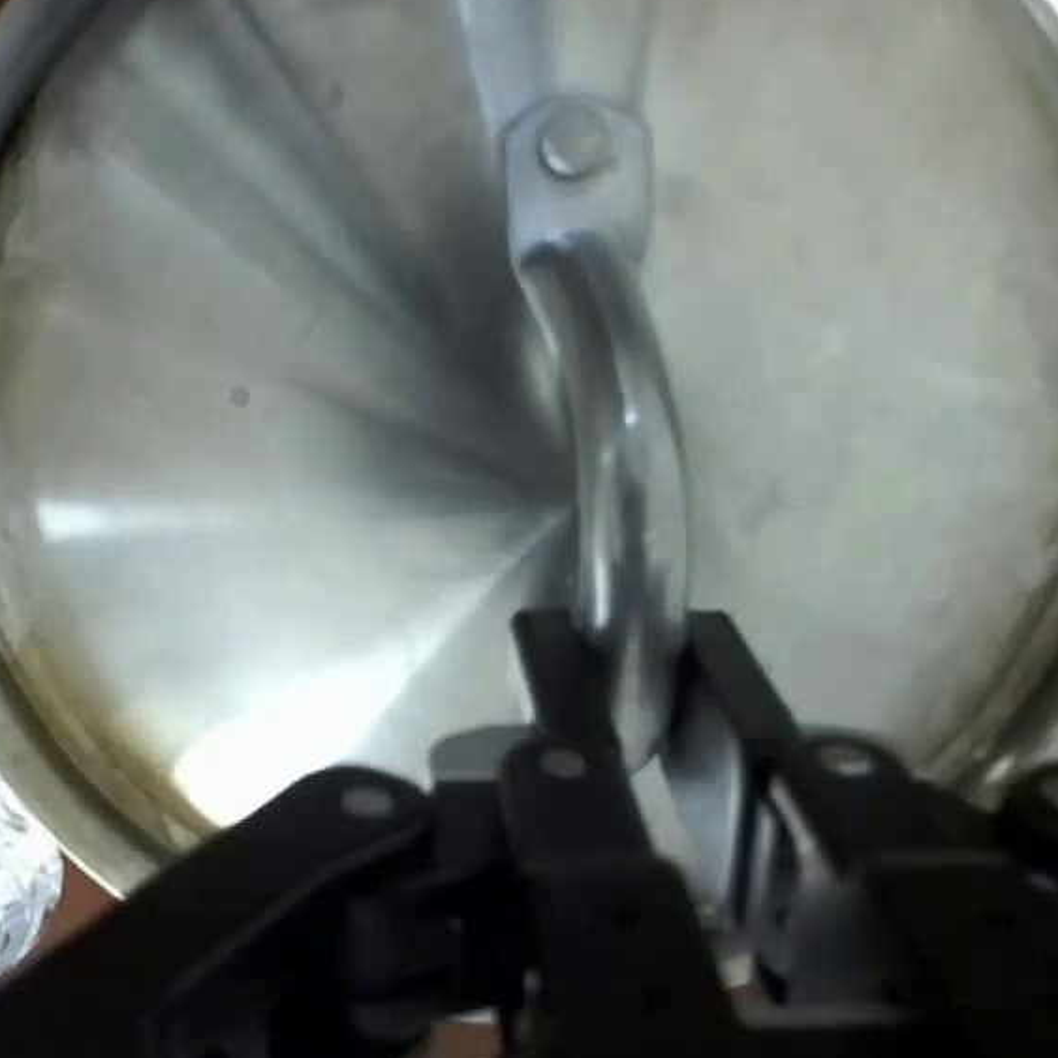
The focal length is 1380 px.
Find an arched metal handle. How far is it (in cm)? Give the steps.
Location: (574, 145)
Endpoints: (567, 99), (646, 761)
Size in pixels = sqrt((646 - 567)**2 + (761 - 99)**2) = 667 px
Physical size ~ 8.2 cm
Distance from the camera = focal length * physical size / size in pixels = 1380 * 8.2 / 667 = 17.0 cm
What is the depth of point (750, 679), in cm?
14.8
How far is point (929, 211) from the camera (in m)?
0.181
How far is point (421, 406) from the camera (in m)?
0.182
